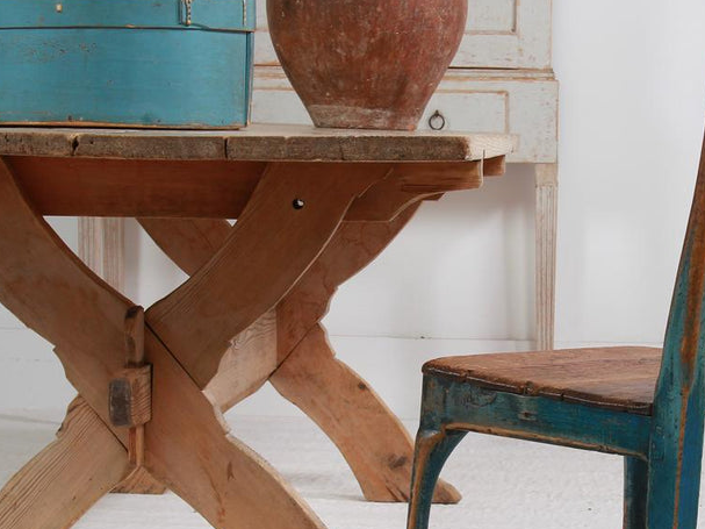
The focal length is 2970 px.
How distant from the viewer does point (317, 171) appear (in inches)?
158

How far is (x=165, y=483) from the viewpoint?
165 inches

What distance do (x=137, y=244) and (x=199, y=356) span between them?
11.6 ft

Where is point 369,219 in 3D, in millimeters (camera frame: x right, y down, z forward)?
(27, -70, 4627)

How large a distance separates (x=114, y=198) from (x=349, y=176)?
39cm

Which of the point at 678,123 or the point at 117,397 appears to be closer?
the point at 117,397

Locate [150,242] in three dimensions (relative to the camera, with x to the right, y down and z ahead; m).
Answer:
(-0.52, -0.06, 7.65)

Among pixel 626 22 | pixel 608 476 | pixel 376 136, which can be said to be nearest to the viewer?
pixel 376 136

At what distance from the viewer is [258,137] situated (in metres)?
3.72

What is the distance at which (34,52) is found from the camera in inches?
159

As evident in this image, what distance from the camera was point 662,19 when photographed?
732cm

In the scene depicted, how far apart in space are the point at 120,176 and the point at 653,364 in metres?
0.99

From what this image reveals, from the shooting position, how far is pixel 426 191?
14.9 ft

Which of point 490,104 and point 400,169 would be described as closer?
point 400,169

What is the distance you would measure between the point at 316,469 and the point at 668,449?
3.30 meters

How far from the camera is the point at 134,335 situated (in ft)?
13.5

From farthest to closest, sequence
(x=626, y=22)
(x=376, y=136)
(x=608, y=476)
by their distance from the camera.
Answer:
(x=626, y=22) → (x=608, y=476) → (x=376, y=136)

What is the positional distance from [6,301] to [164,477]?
343 millimetres

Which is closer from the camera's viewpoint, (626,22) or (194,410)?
(194,410)

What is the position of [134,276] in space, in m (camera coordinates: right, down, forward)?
(-0.56, 0.03, 7.66)

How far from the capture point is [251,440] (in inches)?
268

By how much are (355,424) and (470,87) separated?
125 centimetres

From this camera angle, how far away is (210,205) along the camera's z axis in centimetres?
422
